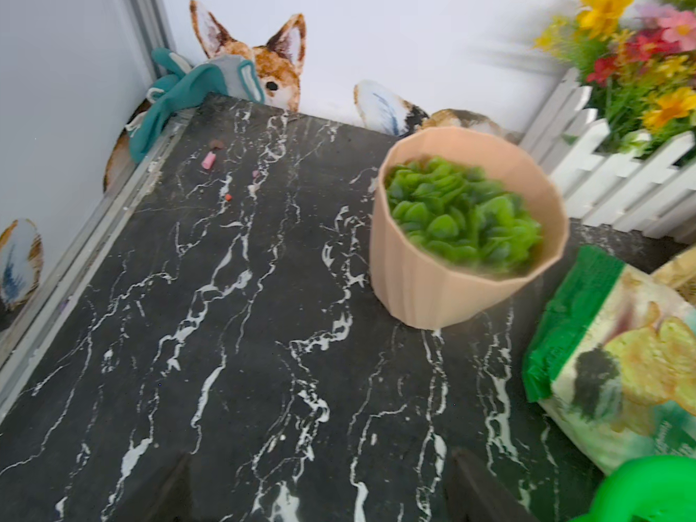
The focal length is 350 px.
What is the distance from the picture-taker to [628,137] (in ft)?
1.043

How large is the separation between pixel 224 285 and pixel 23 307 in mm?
221

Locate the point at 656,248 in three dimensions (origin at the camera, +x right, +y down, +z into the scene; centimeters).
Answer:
(34.9, -1.2, 42.5)

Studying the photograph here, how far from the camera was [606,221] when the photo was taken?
1.401ft

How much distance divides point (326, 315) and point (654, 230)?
387 mm

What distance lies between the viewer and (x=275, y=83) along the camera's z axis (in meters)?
0.477

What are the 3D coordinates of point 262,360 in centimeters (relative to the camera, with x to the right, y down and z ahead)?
(-7.7, 8.3, 30.5)

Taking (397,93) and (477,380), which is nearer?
(477,380)

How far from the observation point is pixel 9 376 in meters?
0.279

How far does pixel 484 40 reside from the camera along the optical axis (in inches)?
15.51

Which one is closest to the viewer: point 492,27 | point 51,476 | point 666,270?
point 51,476

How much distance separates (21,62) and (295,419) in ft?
1.233

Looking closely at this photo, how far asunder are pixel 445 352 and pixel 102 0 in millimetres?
495

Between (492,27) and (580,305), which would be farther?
(492,27)

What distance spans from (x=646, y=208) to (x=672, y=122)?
0.329 ft

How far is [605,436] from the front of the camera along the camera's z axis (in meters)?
0.286

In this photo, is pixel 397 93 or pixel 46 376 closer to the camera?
pixel 46 376

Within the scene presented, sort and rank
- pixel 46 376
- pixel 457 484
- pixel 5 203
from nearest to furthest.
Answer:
pixel 457 484 < pixel 46 376 < pixel 5 203

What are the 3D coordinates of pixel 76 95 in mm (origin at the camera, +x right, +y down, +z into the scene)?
(-291, -165, 358)

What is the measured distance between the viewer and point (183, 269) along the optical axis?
1.114ft

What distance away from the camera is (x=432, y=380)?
31.6cm

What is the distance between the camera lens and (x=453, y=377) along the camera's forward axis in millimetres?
320

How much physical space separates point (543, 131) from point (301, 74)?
297 millimetres
